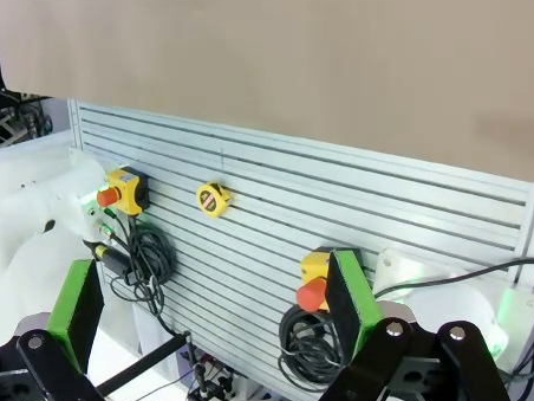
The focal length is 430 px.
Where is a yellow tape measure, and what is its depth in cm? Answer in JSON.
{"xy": [213, 199], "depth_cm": 73.8}
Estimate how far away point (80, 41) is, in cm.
68.5
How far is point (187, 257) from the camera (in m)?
0.877
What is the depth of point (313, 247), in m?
0.636
